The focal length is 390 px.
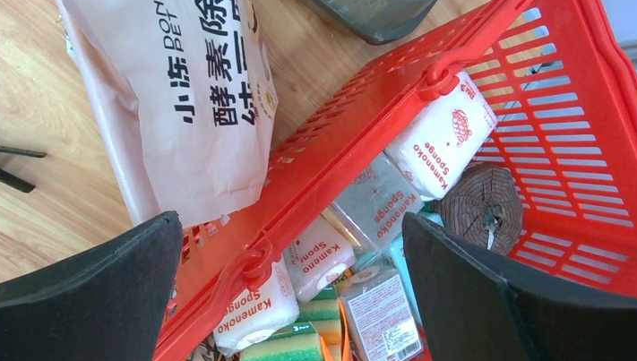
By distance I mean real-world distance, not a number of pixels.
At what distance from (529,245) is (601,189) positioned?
106 millimetres

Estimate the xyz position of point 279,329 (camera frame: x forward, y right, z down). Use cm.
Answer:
(32.1, -3.3, 12.5)

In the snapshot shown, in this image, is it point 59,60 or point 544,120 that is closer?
point 59,60

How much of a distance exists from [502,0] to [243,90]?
176mm

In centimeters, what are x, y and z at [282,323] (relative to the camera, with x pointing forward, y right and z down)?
(29.0, -2.7, 10.8)

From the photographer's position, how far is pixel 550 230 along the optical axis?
46.3cm

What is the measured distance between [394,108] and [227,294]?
0.14 meters

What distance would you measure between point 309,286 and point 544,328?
29.8cm

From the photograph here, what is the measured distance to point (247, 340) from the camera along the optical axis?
0.29 m

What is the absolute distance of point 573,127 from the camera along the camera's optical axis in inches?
14.22

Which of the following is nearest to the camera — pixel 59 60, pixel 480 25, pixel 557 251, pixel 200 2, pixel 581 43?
pixel 200 2

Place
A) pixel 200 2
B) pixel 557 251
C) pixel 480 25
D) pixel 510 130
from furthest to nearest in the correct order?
1. pixel 557 251
2. pixel 510 130
3. pixel 480 25
4. pixel 200 2

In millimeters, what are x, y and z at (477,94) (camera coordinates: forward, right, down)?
(387, 157, -85)

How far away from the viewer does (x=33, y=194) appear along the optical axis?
34.2 centimetres

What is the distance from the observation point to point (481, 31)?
23.6 centimetres

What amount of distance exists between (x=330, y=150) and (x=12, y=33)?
0.993 feet

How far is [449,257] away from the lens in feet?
0.35

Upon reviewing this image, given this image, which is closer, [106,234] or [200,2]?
[200,2]

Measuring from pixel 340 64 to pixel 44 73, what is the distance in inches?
12.25

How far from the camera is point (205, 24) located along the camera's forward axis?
20.3 centimetres

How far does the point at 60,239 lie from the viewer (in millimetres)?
356

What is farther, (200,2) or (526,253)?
(526,253)

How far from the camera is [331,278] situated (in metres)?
0.37
